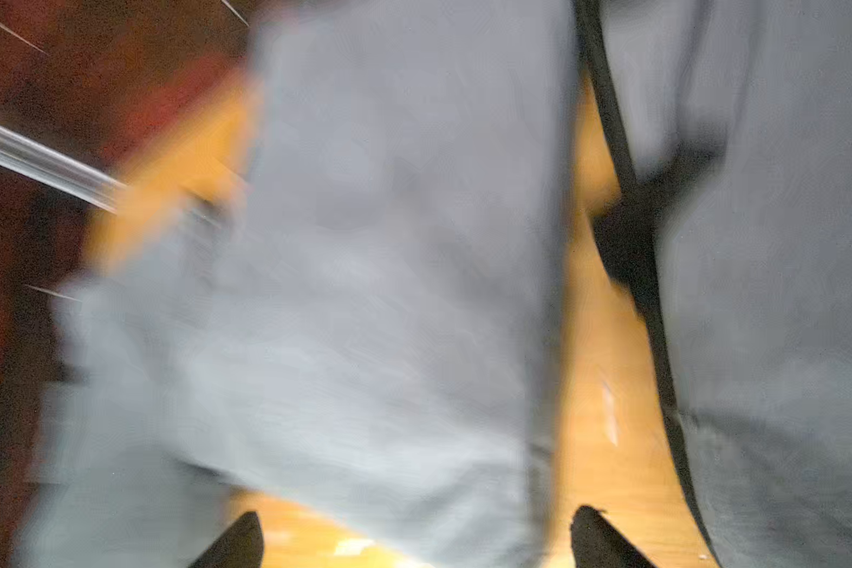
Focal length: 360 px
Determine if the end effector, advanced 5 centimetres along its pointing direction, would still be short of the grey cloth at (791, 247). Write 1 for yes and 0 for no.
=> 1
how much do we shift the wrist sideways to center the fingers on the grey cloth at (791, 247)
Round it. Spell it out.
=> right by fifteen centimetres
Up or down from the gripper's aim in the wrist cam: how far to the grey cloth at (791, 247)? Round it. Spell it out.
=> up by five centimetres
